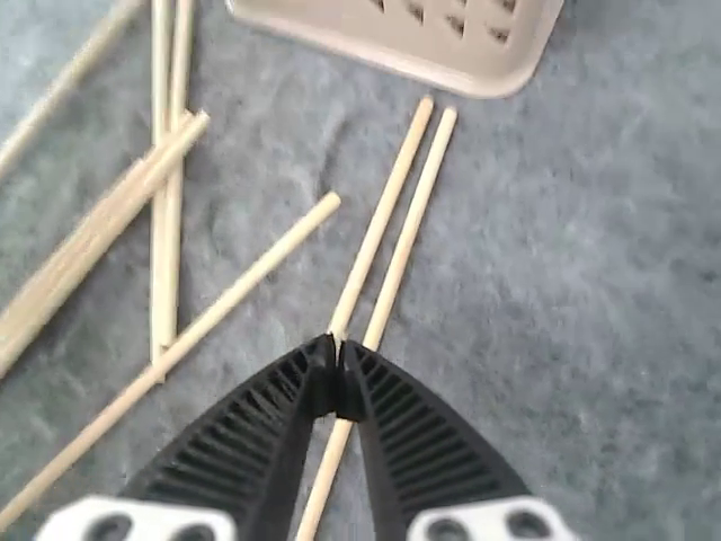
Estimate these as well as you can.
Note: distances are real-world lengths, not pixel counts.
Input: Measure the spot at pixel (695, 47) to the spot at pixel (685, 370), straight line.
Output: Around 13 cm
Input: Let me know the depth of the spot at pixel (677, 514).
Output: Around 16 cm
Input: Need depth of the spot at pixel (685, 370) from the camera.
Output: Around 17 cm
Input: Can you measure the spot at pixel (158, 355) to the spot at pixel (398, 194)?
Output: Around 11 cm
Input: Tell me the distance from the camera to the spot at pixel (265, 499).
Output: Around 8 cm
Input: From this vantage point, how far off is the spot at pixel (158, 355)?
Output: Around 19 cm
